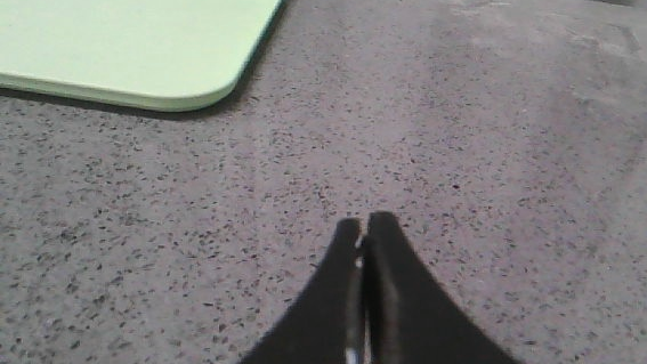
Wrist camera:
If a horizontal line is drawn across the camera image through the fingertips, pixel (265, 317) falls below it.
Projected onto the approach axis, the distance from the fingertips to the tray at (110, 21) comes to 27.9cm.
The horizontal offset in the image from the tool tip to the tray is 17.5cm left.
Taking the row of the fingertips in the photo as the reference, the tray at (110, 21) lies above it.
